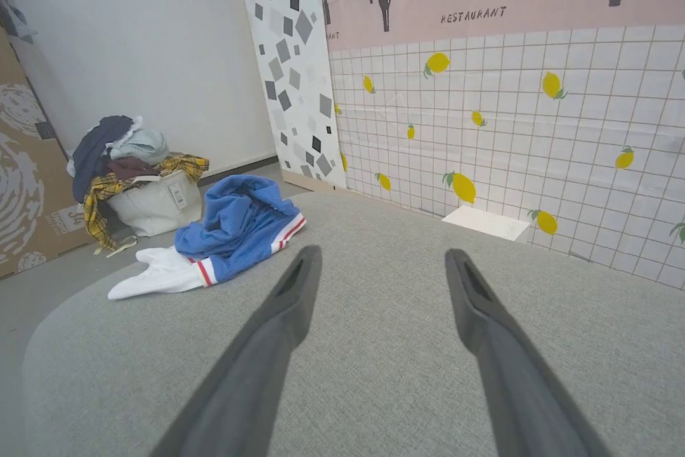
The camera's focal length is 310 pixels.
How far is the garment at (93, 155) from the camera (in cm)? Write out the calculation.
Actual size ≈ 36.3 cm
Opposite edges: (73, 194), (115, 115)
Size in the image = √((115 - 73)² + (194 - 115)²) = 89 px
Depth = focal length × actual size / size in the image = 310 × 36.3 / 89 = 126.4 cm
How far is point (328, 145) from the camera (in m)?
1.38
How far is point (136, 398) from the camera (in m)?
0.27
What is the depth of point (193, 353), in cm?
29.8
